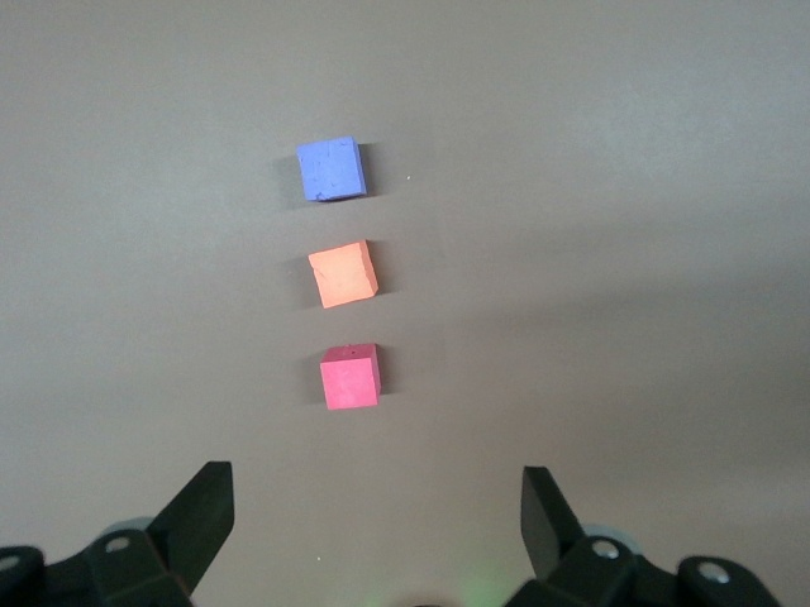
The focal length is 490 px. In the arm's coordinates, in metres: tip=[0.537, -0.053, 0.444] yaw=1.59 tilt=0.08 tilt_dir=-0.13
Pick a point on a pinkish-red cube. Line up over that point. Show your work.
Pinkish-red cube: at (349, 378)
Spot straight below the gripper: (404, 299)
Gap right in the image ≈ -0.065 m
Gap up in the image ≈ -0.084 m
Image right, in the arm's axes = (cos(yaw), sin(yaw)) = (cos(1.59), sin(1.59)) = (-0.019, 1.000)
Image up, in the arm's axes = (-sin(yaw), cos(yaw)) = (-1.000, -0.019)
Move = gap right × image right + gap up × image up = -0.065 × (-0.019, 1.000) + (-0.084) × (-1.000, -0.019) = (0.085, -0.063) m
Goal = tip + move = (0.537, -0.053) + (0.085, -0.063) = (0.622, -0.116) m
Length of the move = √(0.085² + (-0.063)²) = 0.106 m
Lined up to begin with (within 0.02 m)? 0.106 ≥ 0.02, so no
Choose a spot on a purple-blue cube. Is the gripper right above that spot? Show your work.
Purple-blue cube: at (333, 170)
Spot straight below the gripper: (404, 299)
Gap right in the image ≈ -0.072 m
Gap up in the image ≈ 0.150 m
Image right, in the arm's axes = (cos(yaw), sin(yaw)) = (cos(1.59), sin(1.59)) = (-0.019, 1.000)
Image up, in the arm's axes = (-sin(yaw), cos(yaw)) = (-1.000, -0.019)
Move = gap right × image right + gap up × image up = -0.072 × (-0.019, 1.000) + 0.150 × (-1.000, -0.019) = (-0.149, -0.075) m
Goal = tip + move = (0.537, -0.053) + (-0.149, -0.075) = (0.388, -0.128) m
Length of the move = √((-0.149)² + (-0.075)²) = 0.167 m
Lined up (within 0.02 m)? 0.167 ≥ 0.02, so no
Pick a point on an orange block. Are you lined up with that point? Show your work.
Orange block: at (344, 273)
Spot straight below the gripper: (404, 299)
Gap right in the image ≈ -0.064 m
Gap up in the image ≈ 0.039 m
Image right, in the arm's axes = (cos(yaw), sin(yaw)) = (cos(1.59), sin(1.59)) = (-0.019, 1.000)
Image up, in the arm's axes = (-sin(yaw), cos(yaw)) = (-1.000, -0.019)
Move = gap right × image right + gap up × image up = -0.064 × (-0.019, 1.000) + 0.039 × (-1.000, -0.019) = (-0.038, -0.065) m
Goal = tip + move = (0.537, -0.053) + (-0.038, -0.065) = (0.499, -0.118) m
Length of the move = √((-0.038)² + (-0.065)²) = 0.075 m
Lined up (within 0.02 m)? 0.075 ≥ 0.02, so no
